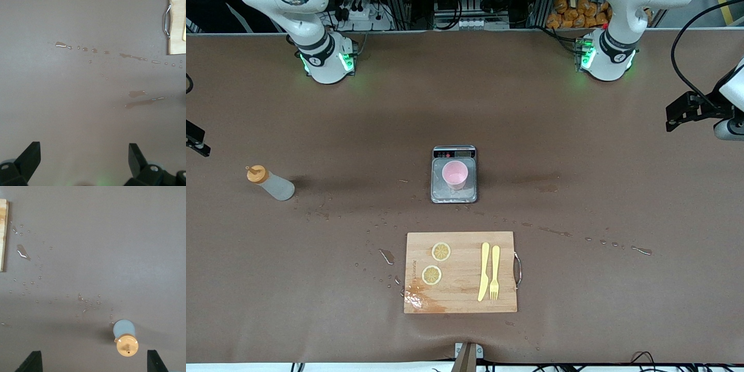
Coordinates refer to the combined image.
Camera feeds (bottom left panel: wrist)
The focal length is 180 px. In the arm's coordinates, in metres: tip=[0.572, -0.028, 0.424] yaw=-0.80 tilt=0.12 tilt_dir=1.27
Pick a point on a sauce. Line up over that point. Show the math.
Sauce: pixel (125, 338)
Where the gripper would land: (110, 303)
Error right in the image ≈ 0.042 m
Error up in the image ≈ -0.069 m
Image right, in the arm's axes = (cos(yaw), sin(yaw)) = (cos(-0.80), sin(-0.80)) = (0.697, -0.717)
Image up, in the arm's axes = (-sin(yaw), cos(yaw)) = (0.717, 0.697)
Move = error right × image right + error up × image up = 0.042 × (0.697, -0.717) + (-0.069) × (0.717, 0.697) = (-0.020, -0.078) m
New position = tip + move = (0.572, -0.028) + (-0.020, -0.078) = (0.552, -0.106) m
Length of the move = √((-0.020)² + (-0.078)²) = 0.081 m
Lined up before the move (within 0.02 m)? 0.081 ≥ 0.02, so no
